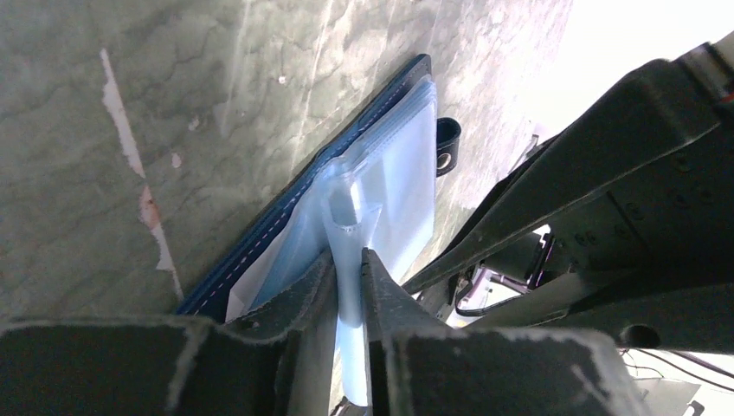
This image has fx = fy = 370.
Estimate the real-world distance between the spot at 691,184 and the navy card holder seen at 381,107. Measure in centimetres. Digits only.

10.1

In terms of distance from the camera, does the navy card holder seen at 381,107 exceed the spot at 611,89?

yes

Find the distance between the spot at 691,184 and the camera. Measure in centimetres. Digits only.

10.2

